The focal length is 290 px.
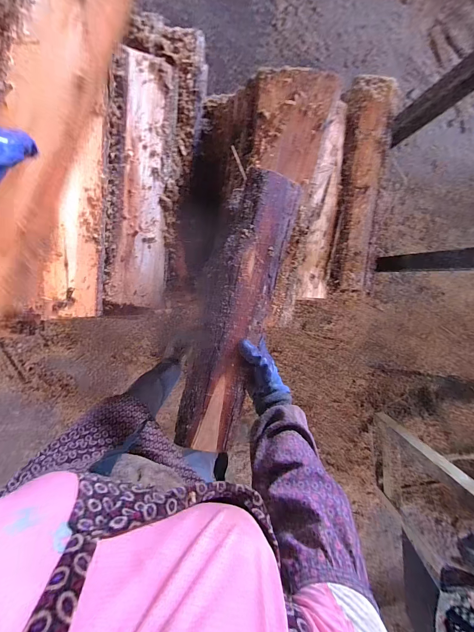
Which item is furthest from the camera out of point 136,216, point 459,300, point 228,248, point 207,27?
point 459,300

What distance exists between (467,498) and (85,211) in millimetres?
1318

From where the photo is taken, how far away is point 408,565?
30.17 inches

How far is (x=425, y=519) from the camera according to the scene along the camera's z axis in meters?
1.657

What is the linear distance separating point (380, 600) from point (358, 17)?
2787 mm

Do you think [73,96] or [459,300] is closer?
[73,96]

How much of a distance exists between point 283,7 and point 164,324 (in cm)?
127.7

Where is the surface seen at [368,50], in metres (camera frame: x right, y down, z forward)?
(0.521, -1.052, 1.157)

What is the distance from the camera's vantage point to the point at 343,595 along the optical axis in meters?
0.256

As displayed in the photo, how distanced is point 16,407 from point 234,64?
1.576 metres

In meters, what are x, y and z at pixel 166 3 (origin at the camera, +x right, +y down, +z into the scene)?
(-0.254, -1.120, 1.046)

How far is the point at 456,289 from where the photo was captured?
53.14 inches

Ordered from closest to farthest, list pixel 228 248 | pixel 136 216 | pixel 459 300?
pixel 228 248 < pixel 136 216 < pixel 459 300

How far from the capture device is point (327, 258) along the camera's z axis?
0.803 meters

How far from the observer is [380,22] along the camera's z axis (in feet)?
3.763

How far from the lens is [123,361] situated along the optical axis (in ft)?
3.909

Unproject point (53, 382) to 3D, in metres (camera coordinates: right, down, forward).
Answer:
(-0.737, 0.267, 1.168)

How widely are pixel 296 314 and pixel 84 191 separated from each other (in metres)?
0.945

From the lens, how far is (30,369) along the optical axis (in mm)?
1143

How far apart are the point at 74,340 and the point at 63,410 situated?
299 millimetres

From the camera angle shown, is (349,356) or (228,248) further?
(349,356)

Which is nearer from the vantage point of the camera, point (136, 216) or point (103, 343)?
point (136, 216)

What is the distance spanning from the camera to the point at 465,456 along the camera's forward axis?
1.506 meters
